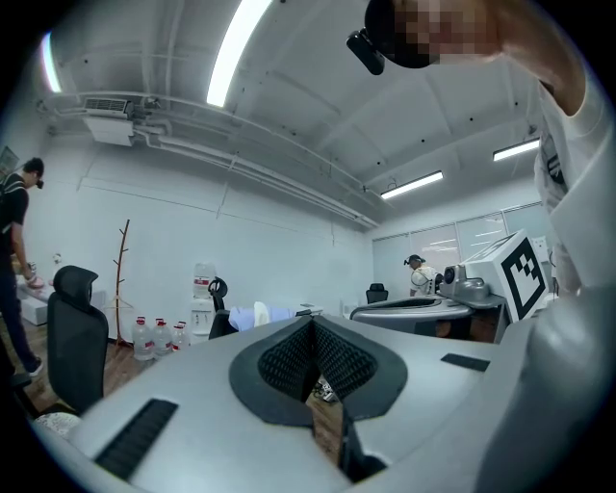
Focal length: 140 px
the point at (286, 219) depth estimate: 2.69 metres
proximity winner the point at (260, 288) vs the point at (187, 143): the point at (187, 143)
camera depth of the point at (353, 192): 3.13 metres
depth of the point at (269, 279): 2.30 metres
